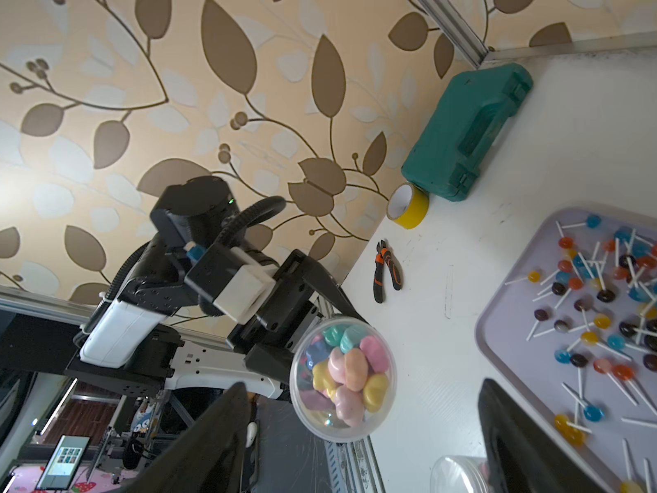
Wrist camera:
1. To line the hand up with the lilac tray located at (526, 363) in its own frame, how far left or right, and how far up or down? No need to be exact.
Go 21 centimetres right and 19 centimetres down.
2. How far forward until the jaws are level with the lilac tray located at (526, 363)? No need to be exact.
Still 18 centimetres.
